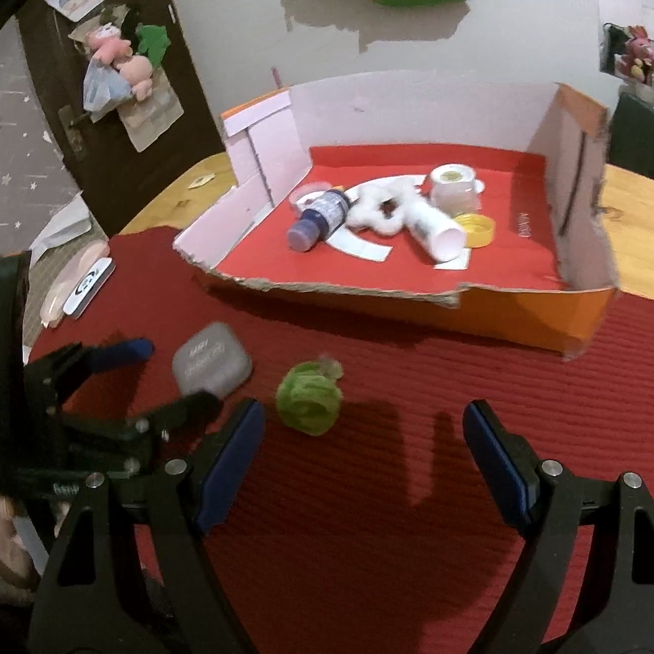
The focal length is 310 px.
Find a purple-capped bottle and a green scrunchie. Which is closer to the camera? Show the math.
Purple-capped bottle: pixel (322, 217), depth ≈ 21.8 cm
Green scrunchie: pixel (309, 398), depth ≈ 13.2 cm
Comparison: 13.2 < 21.8
Answer: green scrunchie
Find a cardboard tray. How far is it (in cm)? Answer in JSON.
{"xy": [515, 312], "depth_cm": 12.1}
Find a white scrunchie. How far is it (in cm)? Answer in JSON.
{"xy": [390, 204], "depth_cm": 24.1}
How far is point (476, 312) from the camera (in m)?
0.132
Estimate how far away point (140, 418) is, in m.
0.112
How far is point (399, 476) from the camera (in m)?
0.126
